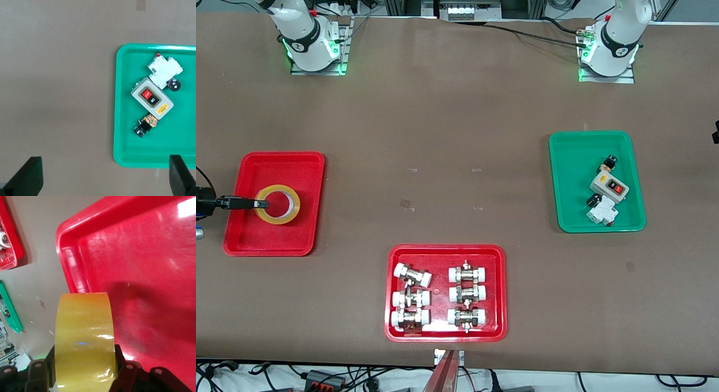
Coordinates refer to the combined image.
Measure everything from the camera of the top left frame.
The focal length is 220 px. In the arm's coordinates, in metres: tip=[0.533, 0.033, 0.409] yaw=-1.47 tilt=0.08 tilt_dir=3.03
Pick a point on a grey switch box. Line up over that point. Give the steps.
Grey switch box: at (152, 99)
Where the gripper would land: (118, 78)
Offset right in the image ≈ 0.081 m
Offset up in the image ≈ -0.049 m
Image right, in the arm's axes = (cos(yaw), sin(yaw)) = (cos(-1.47), sin(-1.47)) = (0.101, -0.995)
Image up, in the arm's axes = (-sin(yaw), cos(yaw)) = (0.995, 0.101)
Move = offset right × image right + offset up × image up = 0.081 × (0.101, -0.995) + (-0.049) × (0.995, 0.101) = (-0.041, -0.086) m
Goal = tip + move = (0.533, 0.033) + (-0.041, -0.086) = (0.492, -0.053) m
Length of the move = √((-0.041)² + (-0.086)²) = 0.095 m
Lined up before moving (within 0.02 m)? 0.095 ≥ 0.02, so no
